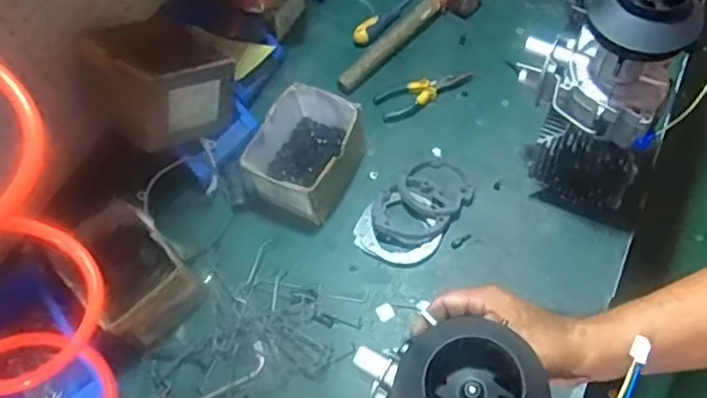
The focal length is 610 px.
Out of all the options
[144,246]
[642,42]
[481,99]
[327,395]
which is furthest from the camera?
[481,99]

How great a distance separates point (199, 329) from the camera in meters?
0.793

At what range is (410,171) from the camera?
0.861 metres

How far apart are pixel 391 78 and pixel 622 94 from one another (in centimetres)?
38.6

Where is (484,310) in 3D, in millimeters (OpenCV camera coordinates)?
(112, 95, 514)

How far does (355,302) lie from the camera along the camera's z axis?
2.596 ft

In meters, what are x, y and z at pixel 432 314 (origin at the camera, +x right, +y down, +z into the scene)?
(0.072, 0.103, 0.548)

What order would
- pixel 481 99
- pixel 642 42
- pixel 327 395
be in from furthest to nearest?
pixel 481 99 > pixel 327 395 > pixel 642 42

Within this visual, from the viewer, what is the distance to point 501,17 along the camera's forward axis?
983mm

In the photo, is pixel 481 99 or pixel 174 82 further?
pixel 481 99

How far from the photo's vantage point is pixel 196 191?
34.78 inches

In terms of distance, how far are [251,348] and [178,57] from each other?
0.368m

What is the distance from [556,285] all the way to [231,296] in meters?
0.419

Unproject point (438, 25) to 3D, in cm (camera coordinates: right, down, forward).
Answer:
(13.7, -27.8, 97.0)

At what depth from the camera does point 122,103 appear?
0.747 meters

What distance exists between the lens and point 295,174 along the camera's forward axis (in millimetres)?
857

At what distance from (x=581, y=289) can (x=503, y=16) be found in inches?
18.47

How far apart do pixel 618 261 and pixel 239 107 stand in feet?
1.809

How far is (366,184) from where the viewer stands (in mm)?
864

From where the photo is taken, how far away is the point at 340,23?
1017 millimetres

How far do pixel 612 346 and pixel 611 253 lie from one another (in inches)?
13.66

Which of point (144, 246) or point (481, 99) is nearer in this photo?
point (144, 246)
